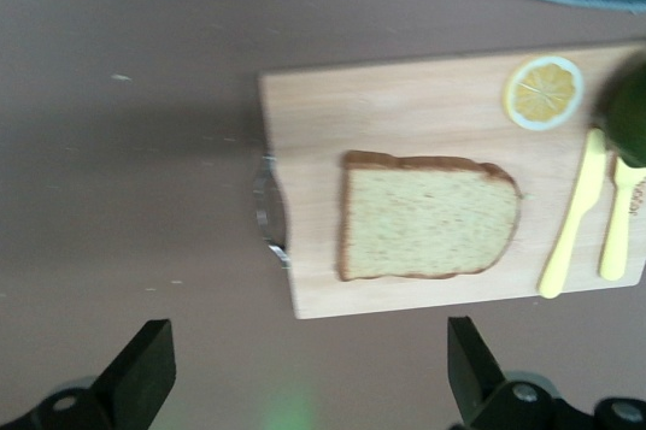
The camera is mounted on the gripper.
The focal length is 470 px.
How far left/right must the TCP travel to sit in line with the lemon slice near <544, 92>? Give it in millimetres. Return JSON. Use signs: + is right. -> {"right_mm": 162}
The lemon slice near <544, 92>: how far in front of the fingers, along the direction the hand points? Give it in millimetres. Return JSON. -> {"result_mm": 191}
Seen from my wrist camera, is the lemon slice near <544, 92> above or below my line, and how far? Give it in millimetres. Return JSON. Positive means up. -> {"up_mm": 85}
